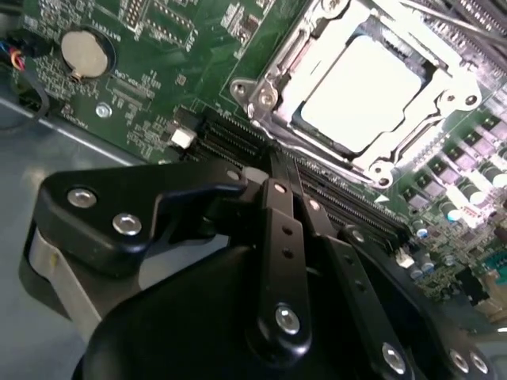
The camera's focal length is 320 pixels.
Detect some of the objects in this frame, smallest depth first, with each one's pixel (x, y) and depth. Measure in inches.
- black cable: [30, 77]; 5.2 in
- black RAM slot: [482, 47]; 5.3 in
- green motherboard: [170, 55]; 5.6 in
- black RAM slot: [219, 137]; 6.3 in
- cylindrical capacitor: [498, 179]; 6.4 in
- cylindrical capacitor: [475, 196]; 6.7 in
- cylindrical capacitor: [451, 213]; 7.0 in
- cylindrical capacitor: [419, 226]; 7.4 in
- cylindrical capacitor: [427, 266]; 8.0 in
- cylindrical capacitor: [415, 272]; 8.1 in
- cylindrical capacitor: [448, 260]; 8.2 in
- cylindrical capacitor: [455, 289]; 8.7 in
- cylindrical capacitor: [445, 294]; 8.9 in

